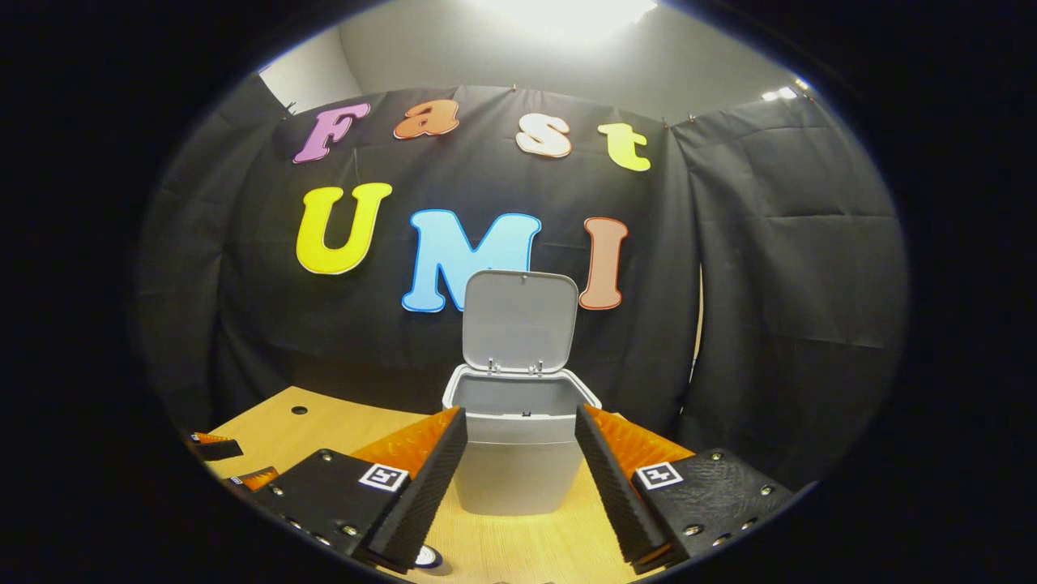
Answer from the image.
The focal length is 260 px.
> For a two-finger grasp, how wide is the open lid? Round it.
19 centimetres.
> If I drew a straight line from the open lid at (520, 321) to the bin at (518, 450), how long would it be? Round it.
23 centimetres.
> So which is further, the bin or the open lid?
The open lid.
